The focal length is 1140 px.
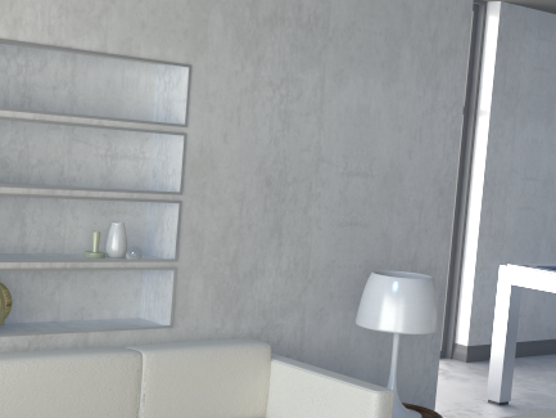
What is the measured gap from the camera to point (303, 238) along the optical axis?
185 inches

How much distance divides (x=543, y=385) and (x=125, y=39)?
422 cm

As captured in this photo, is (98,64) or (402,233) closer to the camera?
(98,64)

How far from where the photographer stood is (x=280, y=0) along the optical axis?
4.52m

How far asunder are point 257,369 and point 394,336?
0.63 metres

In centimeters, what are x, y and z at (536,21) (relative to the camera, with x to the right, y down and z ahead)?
(182, -132, 796)

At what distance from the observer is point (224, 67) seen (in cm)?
439

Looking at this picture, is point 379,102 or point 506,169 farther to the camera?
point 506,169

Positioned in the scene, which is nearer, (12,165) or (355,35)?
(12,165)

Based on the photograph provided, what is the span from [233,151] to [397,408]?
1231 mm

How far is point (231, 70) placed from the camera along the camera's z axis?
4.41 meters

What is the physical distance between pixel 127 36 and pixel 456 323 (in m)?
4.44

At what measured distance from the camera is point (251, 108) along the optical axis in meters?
4.48

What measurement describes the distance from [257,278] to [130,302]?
0.51 meters

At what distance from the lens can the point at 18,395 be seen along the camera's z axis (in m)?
3.73

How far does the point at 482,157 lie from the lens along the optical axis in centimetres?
781

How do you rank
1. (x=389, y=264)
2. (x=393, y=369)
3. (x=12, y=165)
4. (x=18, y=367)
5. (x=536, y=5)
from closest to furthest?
(x=18, y=367), (x=12, y=165), (x=393, y=369), (x=389, y=264), (x=536, y=5)

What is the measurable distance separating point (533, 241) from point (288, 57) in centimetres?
414

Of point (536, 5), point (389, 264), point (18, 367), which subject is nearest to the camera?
point (18, 367)

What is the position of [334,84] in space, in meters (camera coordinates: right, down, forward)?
(0.24, -0.51, 4.73)

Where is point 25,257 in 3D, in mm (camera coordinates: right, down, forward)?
(-875, 172, 4067)

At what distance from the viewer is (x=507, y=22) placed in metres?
7.78

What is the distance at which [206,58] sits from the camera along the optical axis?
4331 mm
